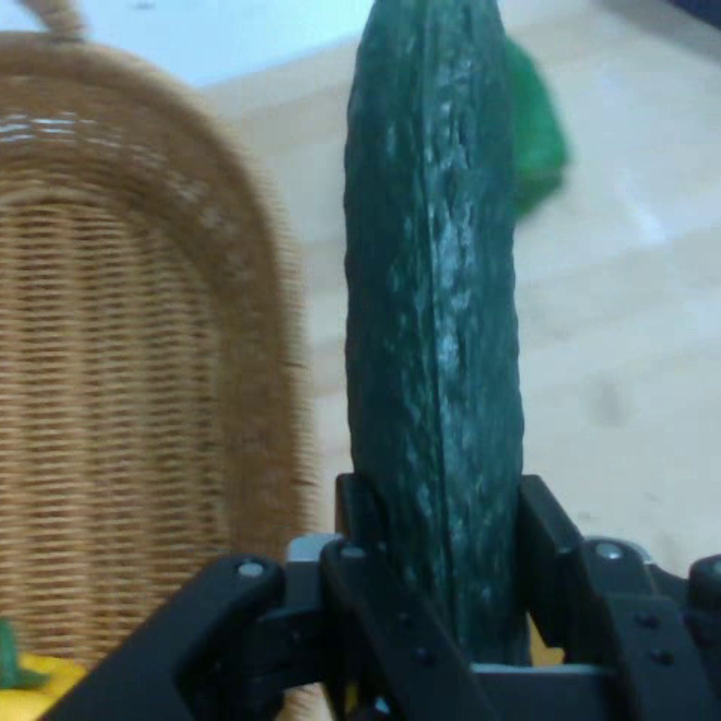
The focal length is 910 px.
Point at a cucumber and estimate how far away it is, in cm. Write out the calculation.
Position in the image: (433, 299)
Endpoints: (348, 334), (517, 329)
Size in pixels = √((517 - 348)² + (334 - 329)²) = 169 px
Actual size ≈ 3.1 cm
Distance = focal length · actual size / size in pixels = 910 · 3.1 / 169 = 16.7 cm
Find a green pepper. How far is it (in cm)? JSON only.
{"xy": [535, 128], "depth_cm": 36.4}
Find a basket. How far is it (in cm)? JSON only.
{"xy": [35, 451], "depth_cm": 41.1}
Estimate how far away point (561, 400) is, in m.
0.397
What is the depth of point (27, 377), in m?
0.416
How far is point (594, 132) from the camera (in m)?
0.413
